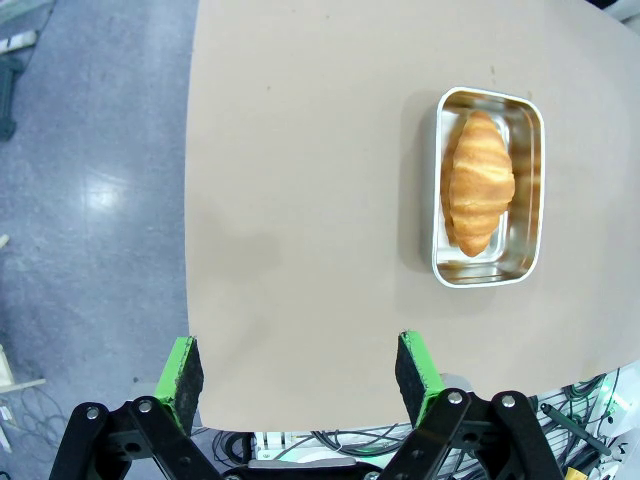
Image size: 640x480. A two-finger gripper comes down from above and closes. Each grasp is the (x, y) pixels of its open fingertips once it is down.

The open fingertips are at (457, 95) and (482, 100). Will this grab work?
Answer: No

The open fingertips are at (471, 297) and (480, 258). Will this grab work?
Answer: Yes

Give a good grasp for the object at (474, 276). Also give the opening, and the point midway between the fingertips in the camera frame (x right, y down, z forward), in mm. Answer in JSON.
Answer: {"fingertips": [[469, 83], [471, 112]], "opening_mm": 31, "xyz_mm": [156, -153, 334]}

